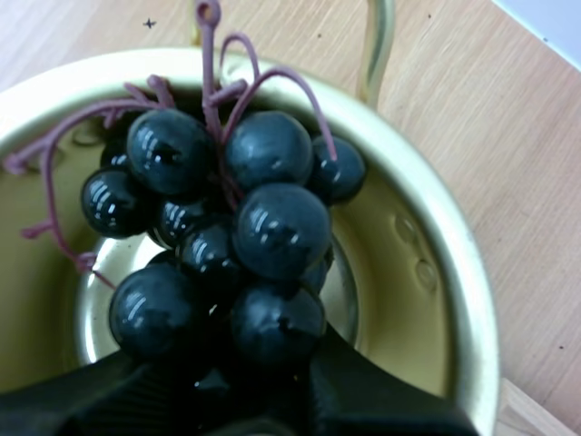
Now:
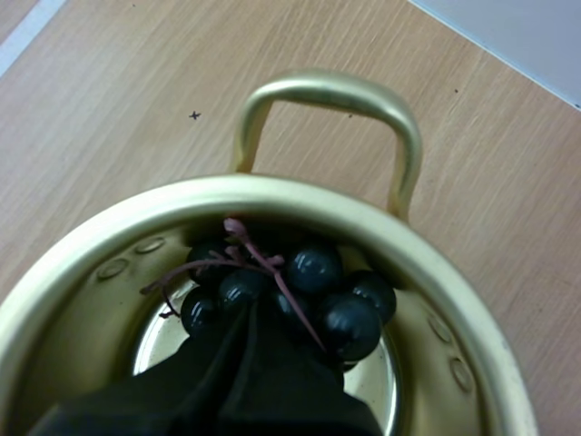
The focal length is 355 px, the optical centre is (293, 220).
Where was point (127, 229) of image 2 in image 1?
[61, 103]
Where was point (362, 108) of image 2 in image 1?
moved
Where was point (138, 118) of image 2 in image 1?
[83, 22]
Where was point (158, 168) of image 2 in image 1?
hidden
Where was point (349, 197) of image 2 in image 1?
[315, 78]
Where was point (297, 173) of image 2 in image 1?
hidden
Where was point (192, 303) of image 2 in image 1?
moved
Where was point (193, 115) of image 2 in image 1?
[148, 23]
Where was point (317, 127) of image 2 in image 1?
[284, 45]
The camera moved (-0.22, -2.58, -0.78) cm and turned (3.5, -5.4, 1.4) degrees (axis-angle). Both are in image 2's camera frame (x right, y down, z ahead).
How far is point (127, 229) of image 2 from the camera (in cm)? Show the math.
Same point in image 1: (61, 103)
Lens distortion: small
Corrected for the turn = (61, 103) rotated by (-3.5, 5.4, -1.4) degrees = (107, 137)
Shift in y = 137 - 229 = -92 px
Pixels from centre = 137 - 220 = -83 px
Depth = (focal length × move down - pixels from centre × move ahead) / shift = (355 × (-2.58) - (-83) × (-0.78)) / (-92) = (-915.9 - 64.74) / (-92) = -980.64 / (-92) = 10.7 cm
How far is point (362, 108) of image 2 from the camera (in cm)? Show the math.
Same point in image 1: it moved, so can't triangulate
Depth by eye ≈ 8.7 cm
